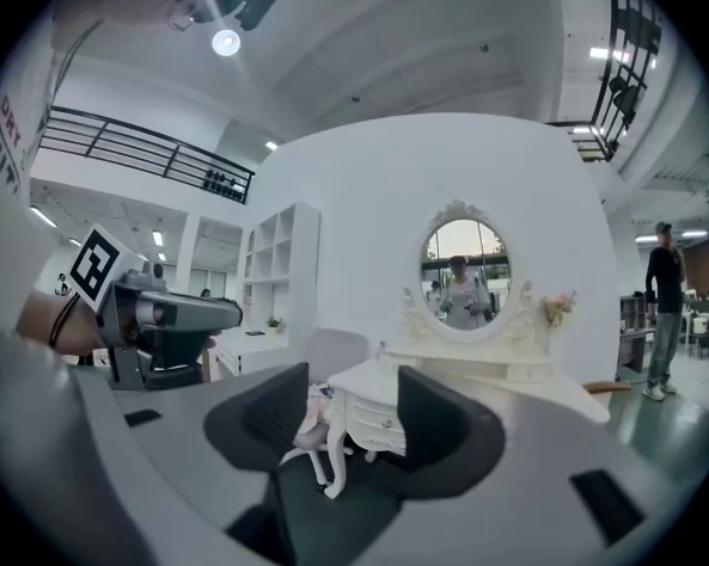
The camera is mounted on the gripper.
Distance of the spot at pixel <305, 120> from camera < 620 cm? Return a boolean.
true
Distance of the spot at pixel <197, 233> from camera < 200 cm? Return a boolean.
false
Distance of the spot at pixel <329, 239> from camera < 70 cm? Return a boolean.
false
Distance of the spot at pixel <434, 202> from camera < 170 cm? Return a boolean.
true
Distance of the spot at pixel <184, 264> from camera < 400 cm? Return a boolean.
true
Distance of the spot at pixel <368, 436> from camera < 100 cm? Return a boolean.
true
